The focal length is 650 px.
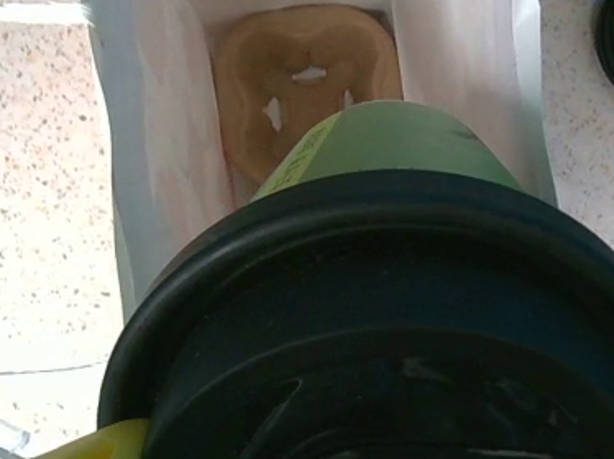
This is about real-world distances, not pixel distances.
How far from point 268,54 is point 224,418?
0.33 meters

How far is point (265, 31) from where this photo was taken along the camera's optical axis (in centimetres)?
37.4

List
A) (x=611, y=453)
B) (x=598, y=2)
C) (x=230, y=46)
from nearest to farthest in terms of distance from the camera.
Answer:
(x=611, y=453) → (x=230, y=46) → (x=598, y=2)

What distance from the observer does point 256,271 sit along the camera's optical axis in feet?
0.28

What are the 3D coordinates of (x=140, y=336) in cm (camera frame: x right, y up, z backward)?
(-2.2, -1.4, -9.0)

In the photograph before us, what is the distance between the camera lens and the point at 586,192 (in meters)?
0.41

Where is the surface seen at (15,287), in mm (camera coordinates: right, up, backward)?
(-178, -36, -420)

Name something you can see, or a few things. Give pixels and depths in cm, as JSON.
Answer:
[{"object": "brown cardboard carrier", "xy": [307, 81], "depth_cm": 39.1}, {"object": "takeout coffee", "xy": [404, 428], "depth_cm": 7.5}]

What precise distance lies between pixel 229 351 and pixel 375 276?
1.9 centimetres

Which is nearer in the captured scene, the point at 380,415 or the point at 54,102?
the point at 380,415

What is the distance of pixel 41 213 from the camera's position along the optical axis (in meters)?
0.42

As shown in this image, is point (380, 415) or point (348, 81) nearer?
point (380, 415)

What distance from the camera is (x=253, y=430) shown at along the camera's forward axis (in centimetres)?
7.7

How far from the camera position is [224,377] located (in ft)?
0.24

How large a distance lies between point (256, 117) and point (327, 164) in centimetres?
28.1

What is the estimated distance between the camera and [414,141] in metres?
0.13

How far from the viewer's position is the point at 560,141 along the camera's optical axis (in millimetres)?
412

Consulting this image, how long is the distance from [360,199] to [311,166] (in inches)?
1.45
